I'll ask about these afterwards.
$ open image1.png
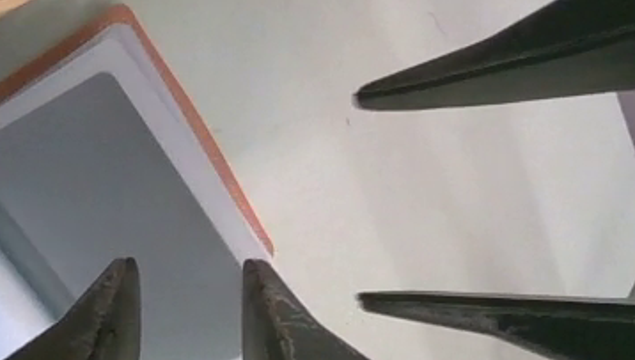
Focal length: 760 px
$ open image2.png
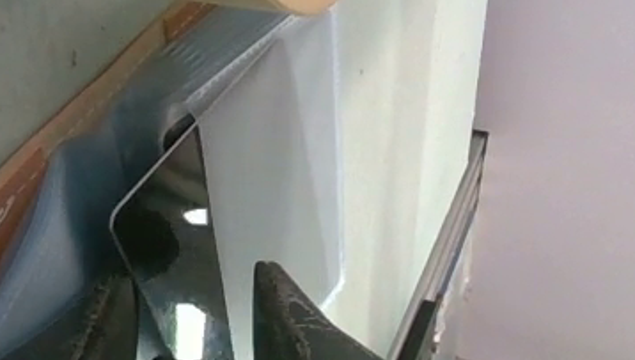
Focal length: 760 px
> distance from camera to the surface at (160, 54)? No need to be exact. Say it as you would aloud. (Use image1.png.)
ten inches
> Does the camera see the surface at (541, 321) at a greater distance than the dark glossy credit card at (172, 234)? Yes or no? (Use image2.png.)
yes
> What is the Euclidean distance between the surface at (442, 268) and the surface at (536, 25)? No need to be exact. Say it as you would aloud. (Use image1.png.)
eight inches
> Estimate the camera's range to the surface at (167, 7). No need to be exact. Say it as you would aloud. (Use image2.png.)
six inches
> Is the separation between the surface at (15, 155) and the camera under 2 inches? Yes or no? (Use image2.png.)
no
